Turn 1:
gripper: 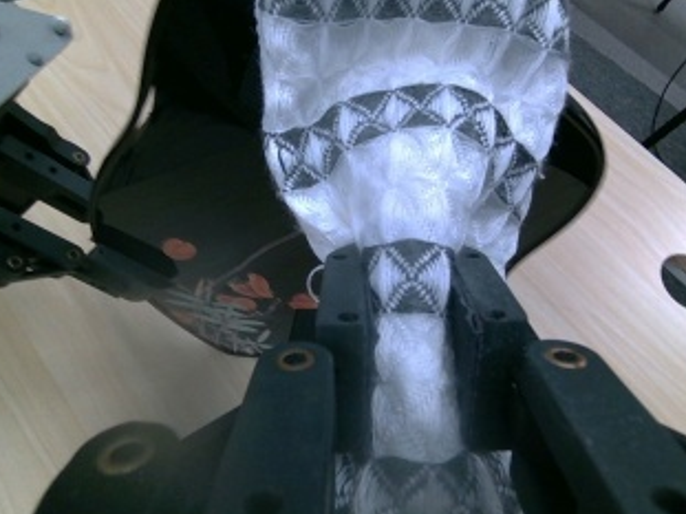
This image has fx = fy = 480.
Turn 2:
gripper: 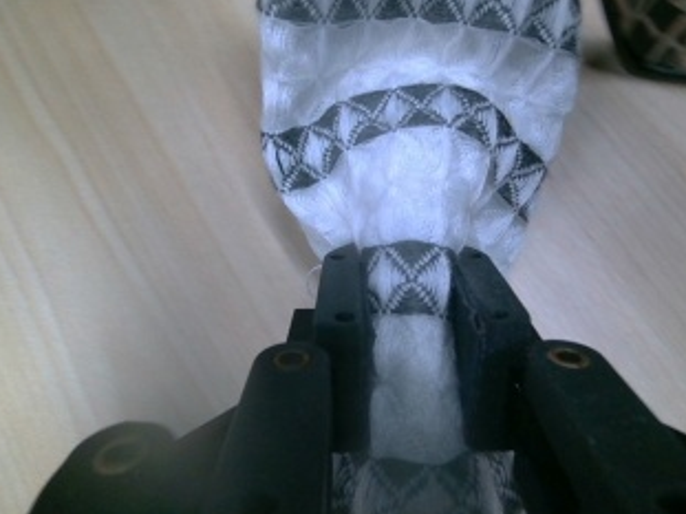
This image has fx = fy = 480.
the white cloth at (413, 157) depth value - 0.089 meters
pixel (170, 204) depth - 0.132 meters
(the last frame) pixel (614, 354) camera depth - 0.115 meters
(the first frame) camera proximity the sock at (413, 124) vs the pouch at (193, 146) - The sock
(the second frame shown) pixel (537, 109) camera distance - 0.100 meters
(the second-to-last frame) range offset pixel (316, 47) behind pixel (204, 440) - 0.029 meters
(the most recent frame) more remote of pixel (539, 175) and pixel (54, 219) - Pixel (54, 219)
